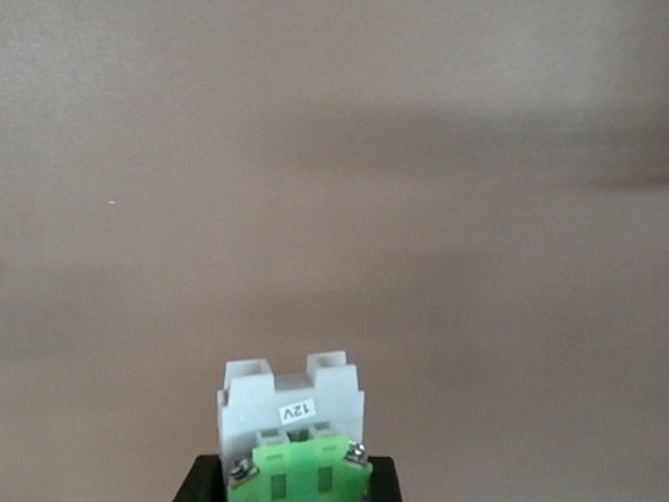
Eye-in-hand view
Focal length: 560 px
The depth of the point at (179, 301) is 31.7 cm.
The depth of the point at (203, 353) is 32.8 cm.
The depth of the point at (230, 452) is 13.6 cm.
